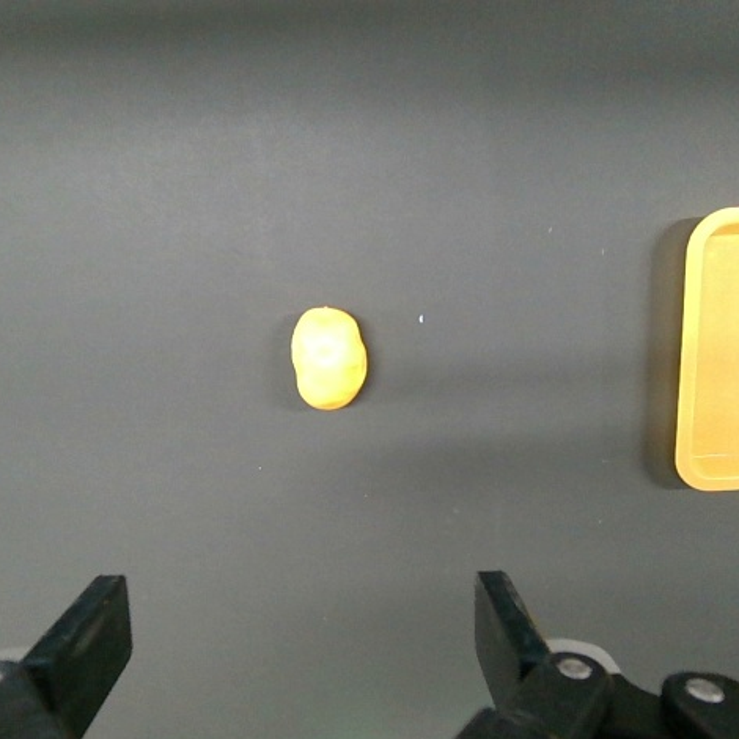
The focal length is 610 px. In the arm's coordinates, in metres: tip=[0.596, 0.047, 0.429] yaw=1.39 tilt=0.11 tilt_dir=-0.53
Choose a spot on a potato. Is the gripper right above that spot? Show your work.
Potato: pixel (329, 359)
Where the gripper would land: (348, 368)
Offset right in the image ≈ -0.016 m
Offset up in the image ≈ 0.009 m
Image right, in the arm's axes = (cos(yaw), sin(yaw)) = (cos(1.39), sin(1.39)) = (0.180, 0.984)
Image up, in the arm's axes = (-sin(yaw), cos(yaw)) = (-0.984, 0.180)
Move = offset right * image right + offset up * image up = -0.016 * (0.180, 0.984) + 0.009 * (-0.984, 0.180) = (-0.012, -0.014) m
New position = tip + move = (0.596, 0.047) + (-0.012, -0.014) = (0.584, 0.033) m
Distance to move = sqrt((-0.012)^2 + (-0.014)^2) = 0.018 m
Lined up (within 0.02 m)? 0.018 < 0.02, so yes
